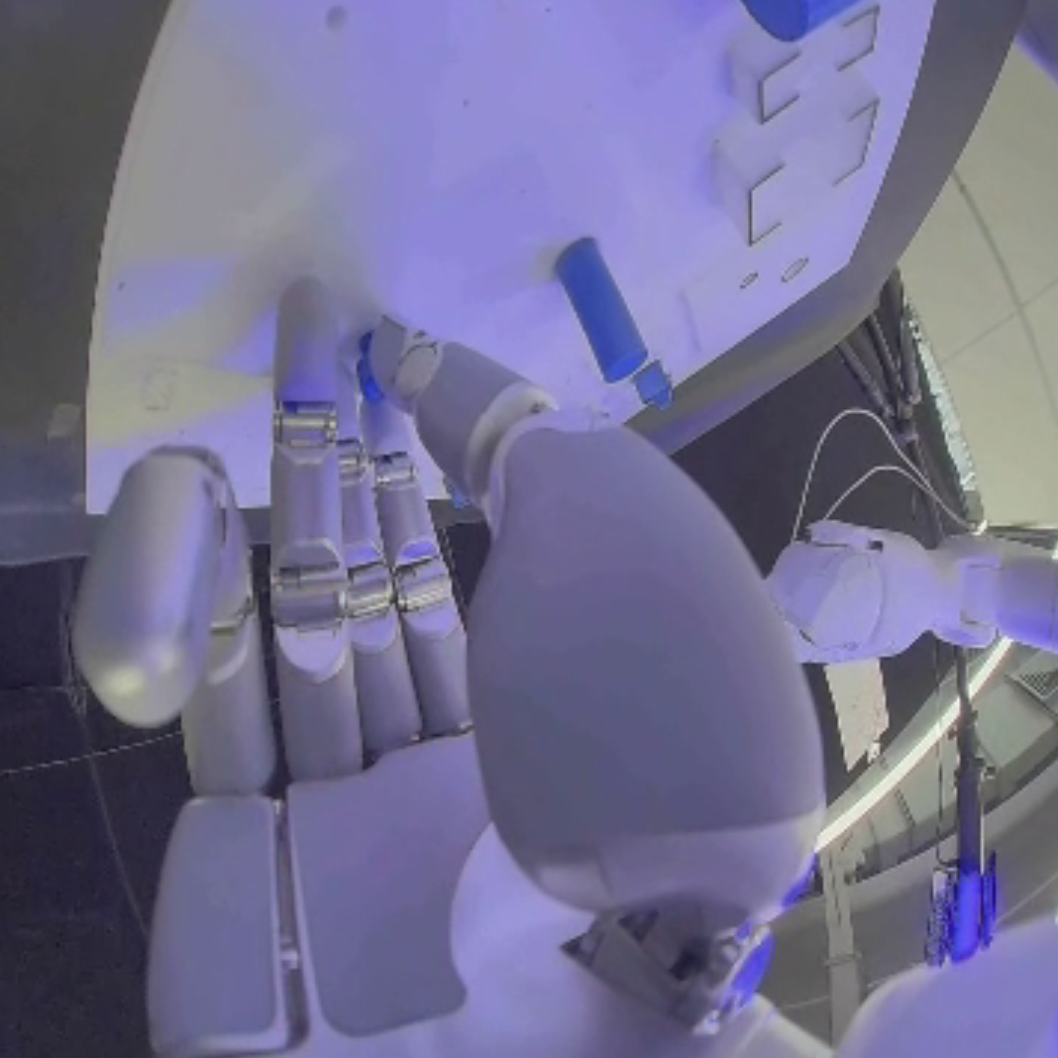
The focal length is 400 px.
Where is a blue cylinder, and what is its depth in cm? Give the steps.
Position in the image: (583, 274)
Edges: (571, 247), (631, 376)
Apparent span = √((631 − 571)² + (376 − 247)²) = 142 px
Physical span ≈ 4.1 cm
Distance from the camera = focal length × physical span / apparent span = 400 × 4.1 / 142 = 11.5 cm
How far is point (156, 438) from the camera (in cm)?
12.6
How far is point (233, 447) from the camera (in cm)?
15.7
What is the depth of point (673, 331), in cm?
23.2
